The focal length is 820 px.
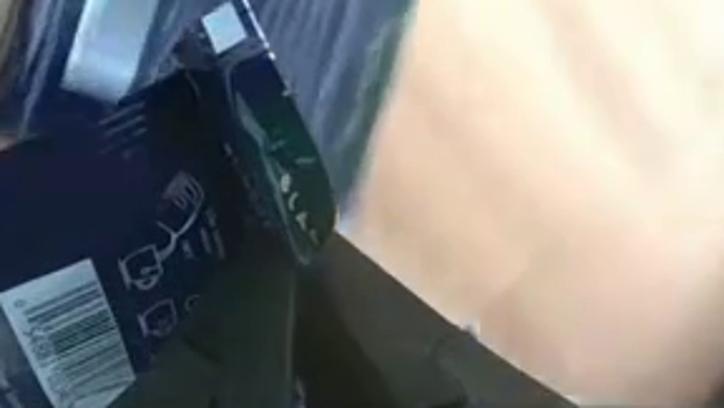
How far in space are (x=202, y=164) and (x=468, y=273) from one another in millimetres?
105

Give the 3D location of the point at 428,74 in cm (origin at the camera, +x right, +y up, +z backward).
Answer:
(1.4, 2.9, -18.4)

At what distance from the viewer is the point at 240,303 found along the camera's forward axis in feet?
0.268

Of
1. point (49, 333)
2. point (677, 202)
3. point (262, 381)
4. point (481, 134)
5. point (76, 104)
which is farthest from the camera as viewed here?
point (677, 202)

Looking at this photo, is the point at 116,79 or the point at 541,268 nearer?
the point at 116,79

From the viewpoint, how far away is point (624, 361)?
0.736 ft

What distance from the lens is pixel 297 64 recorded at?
0.166 meters

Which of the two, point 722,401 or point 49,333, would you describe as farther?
point 722,401

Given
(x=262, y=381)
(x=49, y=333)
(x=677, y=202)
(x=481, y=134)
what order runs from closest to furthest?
(x=262, y=381), (x=49, y=333), (x=481, y=134), (x=677, y=202)

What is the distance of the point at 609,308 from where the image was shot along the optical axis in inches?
8.64

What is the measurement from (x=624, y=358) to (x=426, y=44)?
9.8 cm

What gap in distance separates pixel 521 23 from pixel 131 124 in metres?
0.117

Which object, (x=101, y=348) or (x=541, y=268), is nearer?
(x=101, y=348)

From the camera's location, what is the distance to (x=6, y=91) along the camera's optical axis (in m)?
0.140

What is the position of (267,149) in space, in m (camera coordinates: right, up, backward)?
(-0.012, 0.007, -0.099)

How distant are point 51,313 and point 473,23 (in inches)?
4.80

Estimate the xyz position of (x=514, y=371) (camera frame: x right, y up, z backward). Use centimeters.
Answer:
(1.2, -1.4, -7.4)

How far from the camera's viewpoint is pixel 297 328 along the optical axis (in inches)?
3.40

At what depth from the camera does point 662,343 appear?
0.752 feet

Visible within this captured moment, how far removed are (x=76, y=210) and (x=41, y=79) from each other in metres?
0.055

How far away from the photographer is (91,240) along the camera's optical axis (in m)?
0.100

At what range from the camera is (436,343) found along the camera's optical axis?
7.7cm

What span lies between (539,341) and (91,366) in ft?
0.434
